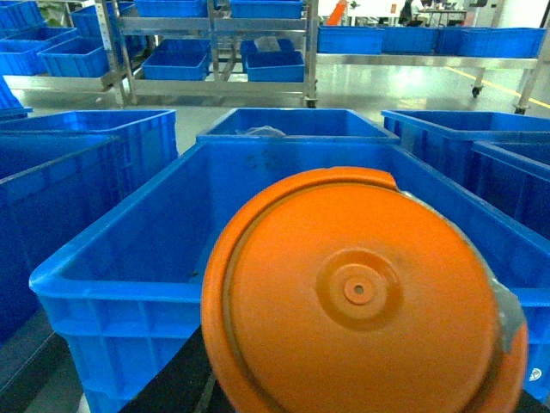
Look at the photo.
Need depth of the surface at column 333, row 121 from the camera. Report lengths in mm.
1017 mm
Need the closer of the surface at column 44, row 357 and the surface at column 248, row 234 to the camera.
the surface at column 248, row 234
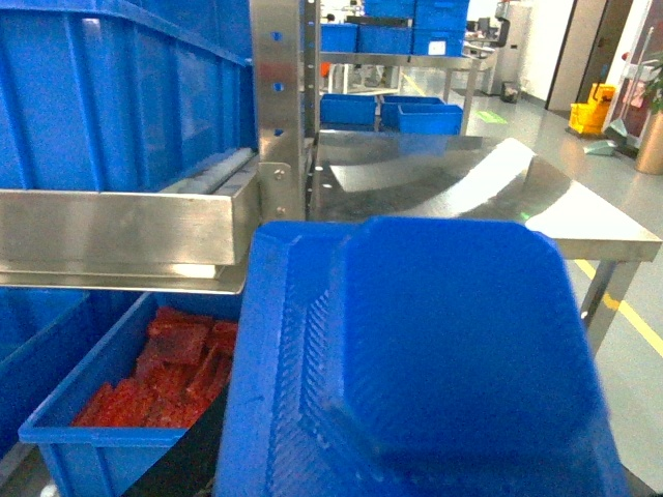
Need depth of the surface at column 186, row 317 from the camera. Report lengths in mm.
1022 mm
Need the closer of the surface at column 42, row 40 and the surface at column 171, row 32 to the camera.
the surface at column 42, row 40
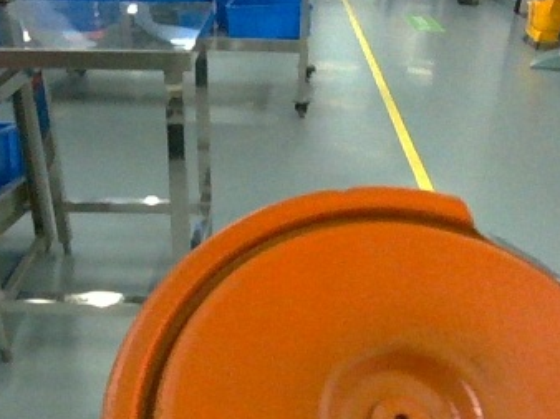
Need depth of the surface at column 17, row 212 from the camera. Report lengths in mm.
1988 mm
